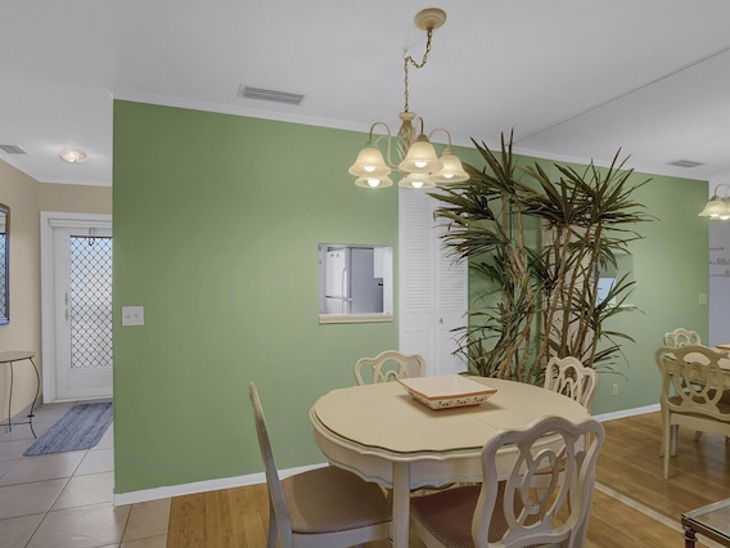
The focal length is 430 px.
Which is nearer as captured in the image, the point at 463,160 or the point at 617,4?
the point at 617,4

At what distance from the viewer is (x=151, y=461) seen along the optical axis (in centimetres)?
268

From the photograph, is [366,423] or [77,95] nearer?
[366,423]

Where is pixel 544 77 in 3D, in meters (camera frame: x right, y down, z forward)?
(1.05, -1.15, 2.51)

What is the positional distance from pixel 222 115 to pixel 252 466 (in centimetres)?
237

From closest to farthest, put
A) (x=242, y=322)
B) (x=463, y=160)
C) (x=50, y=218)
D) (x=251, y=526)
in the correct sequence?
(x=251, y=526), (x=242, y=322), (x=463, y=160), (x=50, y=218)

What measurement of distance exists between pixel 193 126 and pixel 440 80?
1.60 metres

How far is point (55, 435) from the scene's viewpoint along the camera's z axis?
149 inches

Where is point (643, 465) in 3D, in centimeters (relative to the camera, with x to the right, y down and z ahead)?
(173, 119, 266)

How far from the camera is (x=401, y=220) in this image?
3.32m

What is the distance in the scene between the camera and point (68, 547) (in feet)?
7.21

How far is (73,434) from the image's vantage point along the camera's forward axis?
3.82 metres

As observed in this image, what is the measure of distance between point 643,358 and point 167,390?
10.1ft

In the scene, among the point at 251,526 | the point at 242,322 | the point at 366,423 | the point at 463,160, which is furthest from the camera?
the point at 463,160

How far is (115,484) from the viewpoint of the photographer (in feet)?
8.56

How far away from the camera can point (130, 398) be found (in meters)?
2.65

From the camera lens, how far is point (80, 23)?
6.35 feet

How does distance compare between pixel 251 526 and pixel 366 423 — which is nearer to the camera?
pixel 366 423

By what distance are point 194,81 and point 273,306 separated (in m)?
1.48

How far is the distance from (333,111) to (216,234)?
1.16 metres

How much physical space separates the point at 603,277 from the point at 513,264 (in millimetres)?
591

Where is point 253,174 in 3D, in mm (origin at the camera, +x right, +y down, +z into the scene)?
(-762, -683, 2919)

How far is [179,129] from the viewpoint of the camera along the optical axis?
2.76 m
